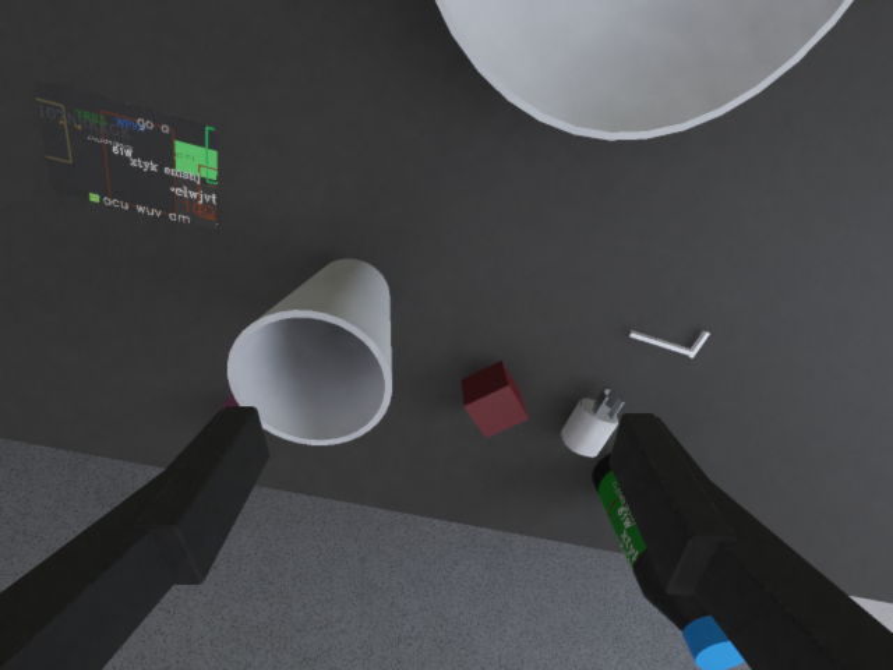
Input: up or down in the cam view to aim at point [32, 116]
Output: up
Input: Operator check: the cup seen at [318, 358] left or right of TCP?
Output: left
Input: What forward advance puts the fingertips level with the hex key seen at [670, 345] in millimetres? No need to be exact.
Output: 159
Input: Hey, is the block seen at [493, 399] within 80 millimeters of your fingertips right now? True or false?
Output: False.
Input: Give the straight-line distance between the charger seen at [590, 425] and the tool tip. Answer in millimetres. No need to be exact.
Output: 202
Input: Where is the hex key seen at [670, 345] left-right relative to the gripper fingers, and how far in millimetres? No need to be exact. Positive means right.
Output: 152
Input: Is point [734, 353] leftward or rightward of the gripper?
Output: right
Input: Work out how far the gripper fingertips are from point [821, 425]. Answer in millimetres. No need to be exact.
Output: 365
